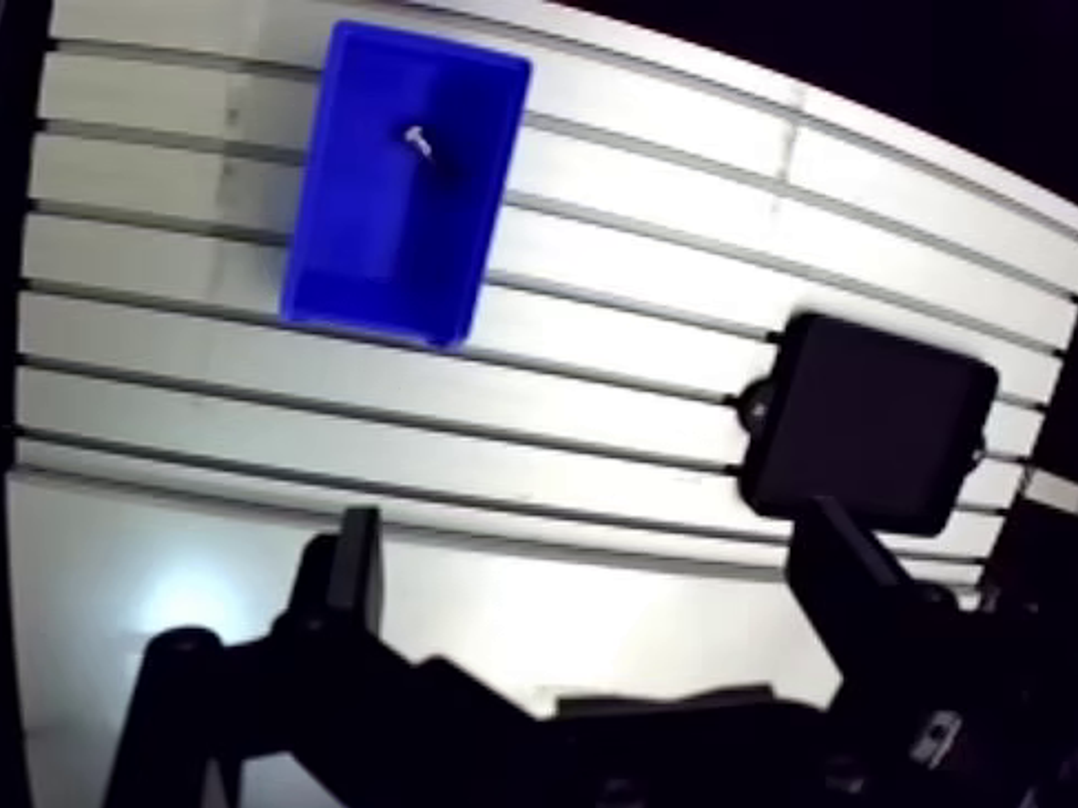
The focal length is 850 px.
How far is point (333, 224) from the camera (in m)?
0.489
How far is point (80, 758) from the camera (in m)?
0.601
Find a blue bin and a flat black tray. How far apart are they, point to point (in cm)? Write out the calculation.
Blue bin: at (368, 262), depth ≈ 50.0 cm
Flat black tray: at (866, 421), depth ≈ 57.3 cm
Offset in the image plane ≈ 37.0 cm
Depth offset = 57.3 − 50.0 = 7.3 cm
Total distance = √(offset in the image plane² + depth offset²) = √(37.0² + 7.3²) = 37.7 cm
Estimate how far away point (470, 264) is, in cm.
44.6
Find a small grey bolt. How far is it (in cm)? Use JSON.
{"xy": [421, 147], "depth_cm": 47.0}
